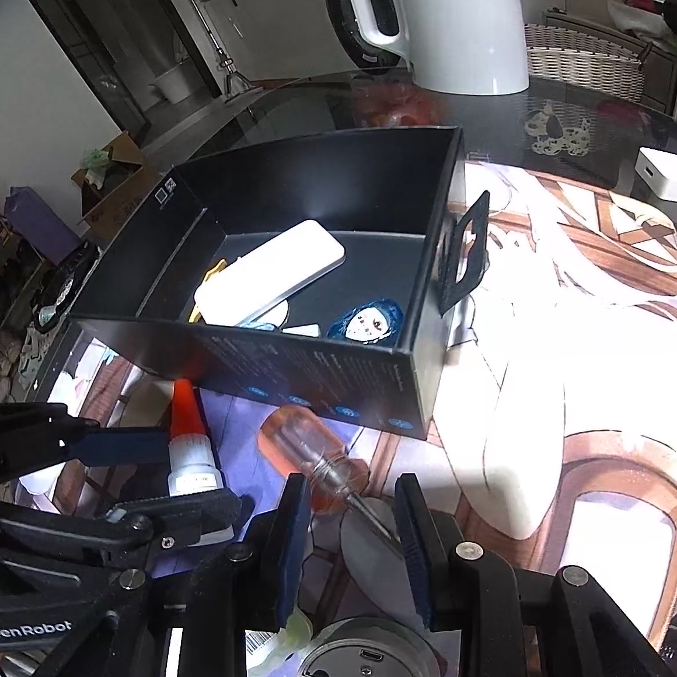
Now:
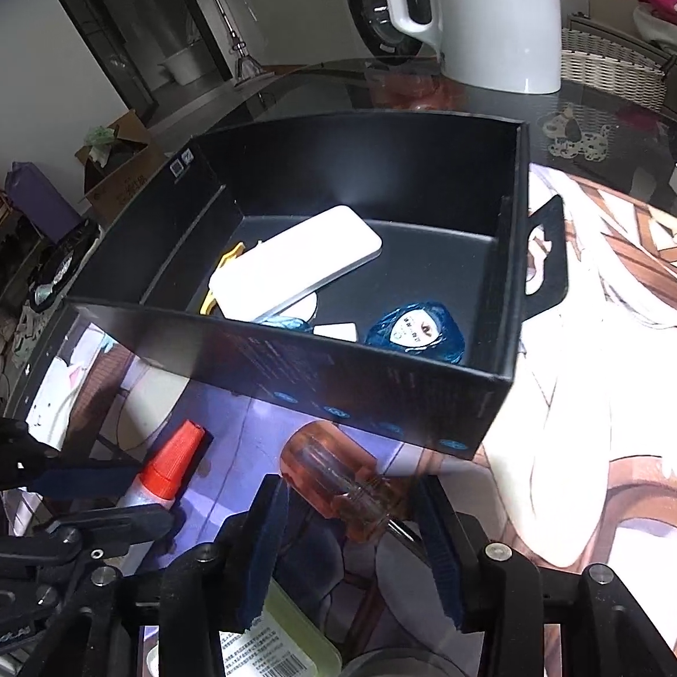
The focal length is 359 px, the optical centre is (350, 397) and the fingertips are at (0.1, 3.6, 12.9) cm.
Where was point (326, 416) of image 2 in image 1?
[292, 405]
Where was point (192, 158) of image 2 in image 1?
[175, 186]
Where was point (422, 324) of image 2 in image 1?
[373, 320]
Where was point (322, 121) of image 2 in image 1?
[291, 145]
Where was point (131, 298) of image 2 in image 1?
[128, 313]
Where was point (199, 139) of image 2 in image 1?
[180, 168]
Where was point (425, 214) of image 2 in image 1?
[380, 221]
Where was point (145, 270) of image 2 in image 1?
[139, 287]
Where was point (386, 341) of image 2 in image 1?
[342, 337]
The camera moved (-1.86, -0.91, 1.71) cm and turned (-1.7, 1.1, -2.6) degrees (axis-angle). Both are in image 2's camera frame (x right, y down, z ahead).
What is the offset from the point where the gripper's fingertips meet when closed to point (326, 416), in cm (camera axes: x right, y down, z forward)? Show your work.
In image 1: (292, 405)
Lens distortion: small
Without the rotation = (292, 405) rotated by (1.7, -1.1, 2.6) degrees = (285, 392)
Shift in x = 285 − 326 = -41 px
Pixels from centre = 285 − 350 = -65 px
Depth = (focal length × move right − pixels from centre × move ahead) ÷ shift = (359 × (-1.86) − (-65) × 1.71) ÷ (-41) = (-667.74 − (-111.15)) ÷ (-41) = -556.59 ÷ (-41) = 13.6 cm
Right of the camera = (x − centre x) × depth ÷ focal length = (326 − 350) × 13.6 ÷ 359 = -0.9 cm
Down from the camera = (y − centre y) × depth ÷ focal length = (416 − 397) × 13.6 ÷ 359 = 0.7 cm
From the fingertips = (right, down, depth) − fingertips = (-0.9, 0.7, 13.6) − (0.1, 3.6, 12.9) = (-1.0, -2.9, 0.7) cm
Would closing now pinch that exact spot? no
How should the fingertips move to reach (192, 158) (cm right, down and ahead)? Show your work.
In image 1: (175, 186)
Lens distortion: too large to triangulate
Estimated depth ≈ 15.5 cm
Right of the camera ≈ -9.0 cm
Down from the camera ≈ -13.5 cm
From the fingertips = (right, down, depth) − fingertips = (-9.0, -13.5, 15.5) − (0.1, 3.6, 12.9) = (-9.1, -17.1, 2.6) cm
Would closing now pinch that exact spot? no
